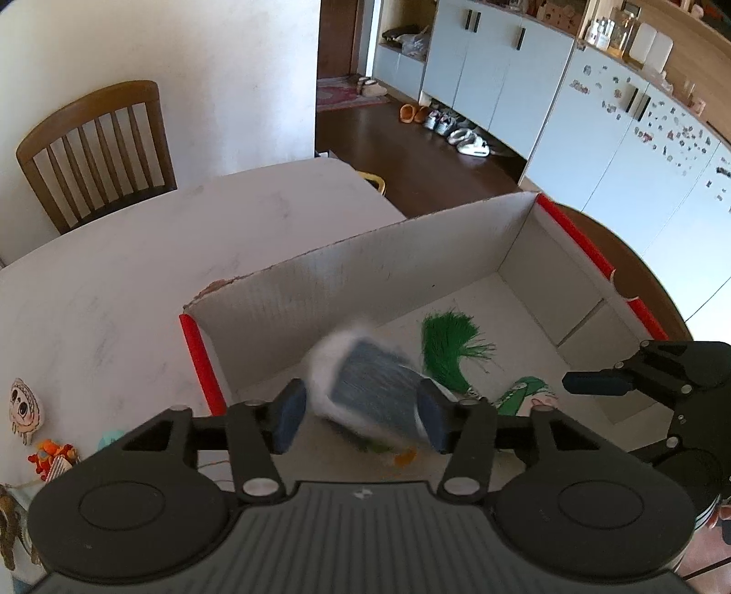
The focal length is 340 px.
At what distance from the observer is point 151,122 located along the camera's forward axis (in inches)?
27.04

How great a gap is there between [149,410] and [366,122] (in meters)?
2.233

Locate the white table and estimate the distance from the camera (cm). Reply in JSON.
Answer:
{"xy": [136, 255], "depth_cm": 30.0}

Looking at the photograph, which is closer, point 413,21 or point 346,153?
point 346,153

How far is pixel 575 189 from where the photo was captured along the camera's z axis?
1.426m

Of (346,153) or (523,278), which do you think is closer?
(523,278)

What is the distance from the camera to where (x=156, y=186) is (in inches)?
33.55

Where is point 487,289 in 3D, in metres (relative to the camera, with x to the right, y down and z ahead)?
(0.121, -0.016, 0.316)

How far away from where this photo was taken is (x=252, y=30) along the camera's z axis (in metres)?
0.707

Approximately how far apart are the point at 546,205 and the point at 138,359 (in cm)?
36.1

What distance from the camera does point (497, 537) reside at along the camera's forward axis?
4.4 centimetres

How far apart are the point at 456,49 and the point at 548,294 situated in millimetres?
2082

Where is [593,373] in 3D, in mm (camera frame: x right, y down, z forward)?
(158, 47, 192)

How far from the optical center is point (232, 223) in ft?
1.102

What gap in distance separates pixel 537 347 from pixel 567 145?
1.608 meters

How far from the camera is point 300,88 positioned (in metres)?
0.954

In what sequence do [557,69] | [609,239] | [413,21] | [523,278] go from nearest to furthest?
[523,278]
[609,239]
[557,69]
[413,21]

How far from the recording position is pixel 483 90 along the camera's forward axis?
5.321ft

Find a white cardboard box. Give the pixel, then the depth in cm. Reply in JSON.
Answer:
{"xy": [389, 265], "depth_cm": 22.3}
